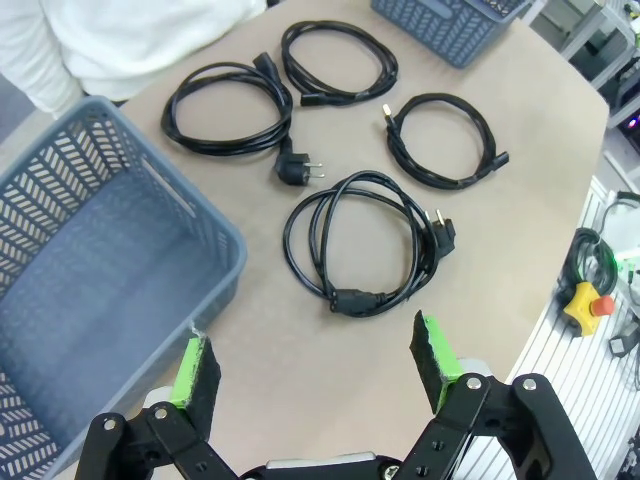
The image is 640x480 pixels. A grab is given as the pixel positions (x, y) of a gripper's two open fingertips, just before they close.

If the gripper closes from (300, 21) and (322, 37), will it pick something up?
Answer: Yes

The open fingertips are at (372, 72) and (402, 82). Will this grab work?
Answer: Yes

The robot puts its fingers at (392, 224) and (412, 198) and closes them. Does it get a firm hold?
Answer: Yes

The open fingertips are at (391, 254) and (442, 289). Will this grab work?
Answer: Yes

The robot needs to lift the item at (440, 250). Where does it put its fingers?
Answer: [[392, 277], [414, 304]]

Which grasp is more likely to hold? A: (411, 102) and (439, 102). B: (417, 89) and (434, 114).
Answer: B

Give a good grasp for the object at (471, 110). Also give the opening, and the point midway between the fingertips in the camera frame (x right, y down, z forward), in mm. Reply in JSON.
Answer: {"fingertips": [[472, 163], [493, 183]], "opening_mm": 41, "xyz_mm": [219, -99, 457]}

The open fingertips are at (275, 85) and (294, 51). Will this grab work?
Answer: No

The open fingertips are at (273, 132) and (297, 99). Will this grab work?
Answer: No

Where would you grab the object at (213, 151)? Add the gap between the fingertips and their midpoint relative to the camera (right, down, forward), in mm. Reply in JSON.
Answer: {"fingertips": [[266, 124], [300, 121]], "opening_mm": 43, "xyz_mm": [-48, -150, 426]}

